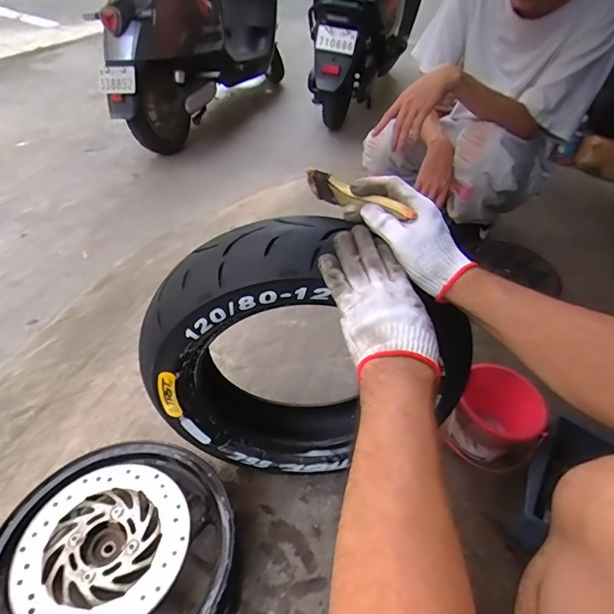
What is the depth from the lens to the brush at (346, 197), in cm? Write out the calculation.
Opposite edges: (306, 172), (416, 217)
Actual size across the line of sight ~ 14.0 cm
Apparent size = sqrt((416 - 306)**2 + (217 - 172)**2) = 119 px
Focal length ~ 430 px
Depth = focal length * actual size / apparent size = 430 * 14.0 / 119 = 50.6 cm
